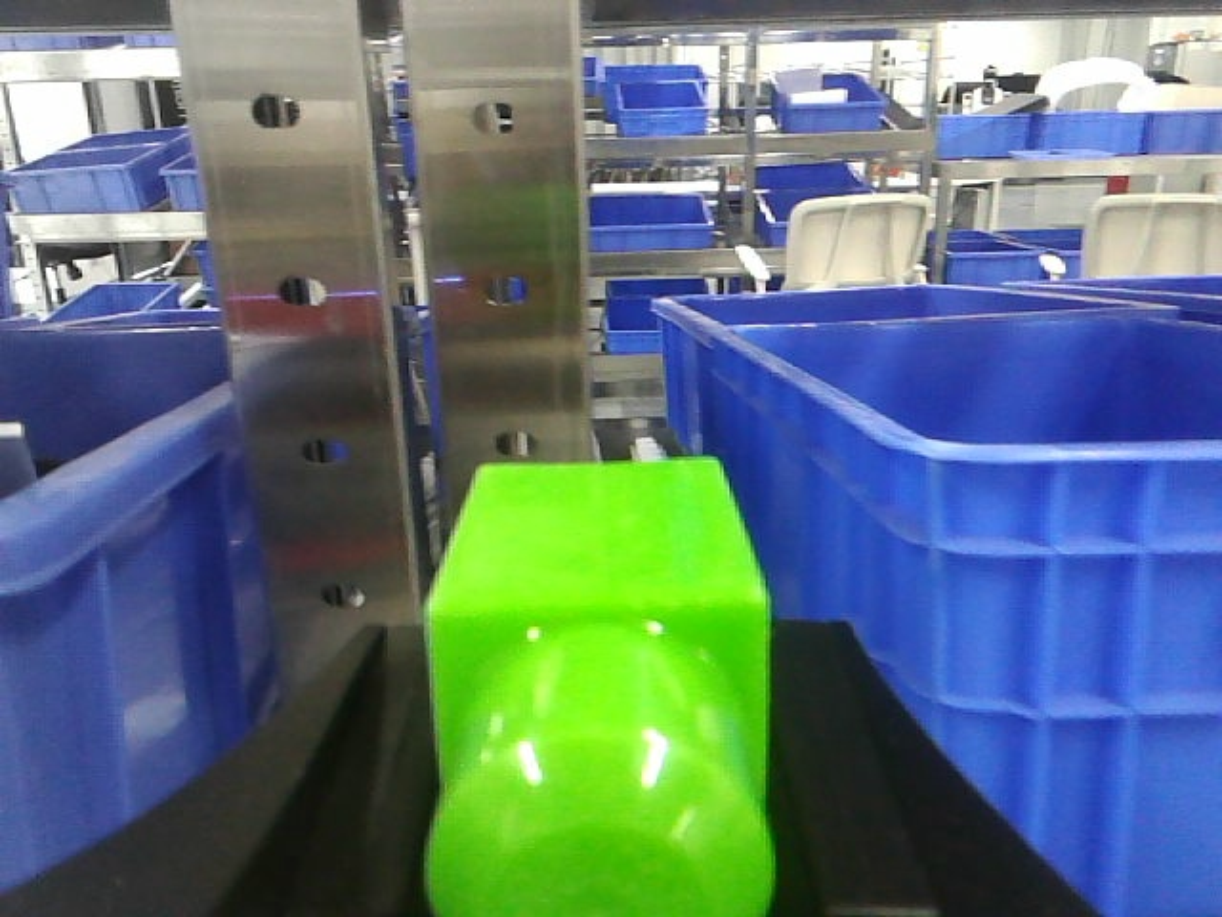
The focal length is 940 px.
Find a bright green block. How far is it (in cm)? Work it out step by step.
Location: (596, 554)
Edge pixels: (432, 686), (768, 686)
Size in the image = 768 - 432 = 336 px
Actual size ≈ 3.2 cm
Depth = focal length · actual size / size in the image = 940 · 3.2 / 336 = 9.0 cm
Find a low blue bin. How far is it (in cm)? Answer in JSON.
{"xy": [113, 612], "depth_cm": 24.0}
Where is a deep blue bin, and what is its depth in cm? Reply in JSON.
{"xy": [955, 499], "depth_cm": 25.3}
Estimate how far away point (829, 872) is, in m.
0.073
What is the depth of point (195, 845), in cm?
7.3
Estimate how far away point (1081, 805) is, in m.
0.276
